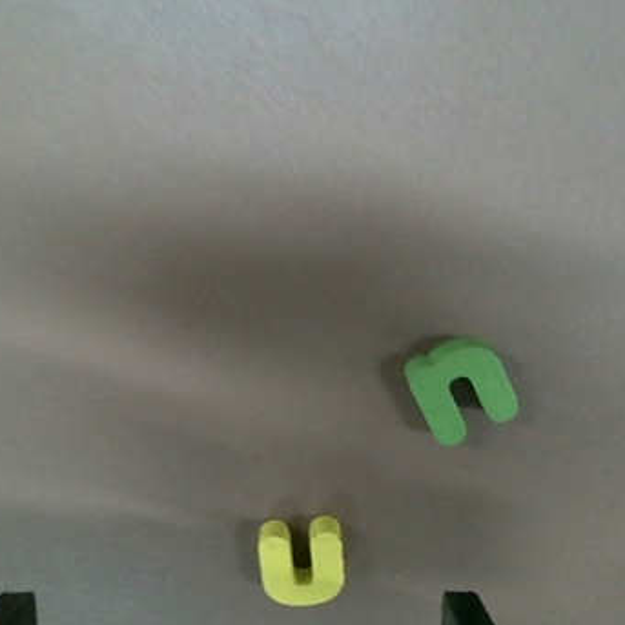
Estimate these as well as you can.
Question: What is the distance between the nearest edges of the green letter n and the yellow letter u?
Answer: 38 mm

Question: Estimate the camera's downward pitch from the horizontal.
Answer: 73 degrees

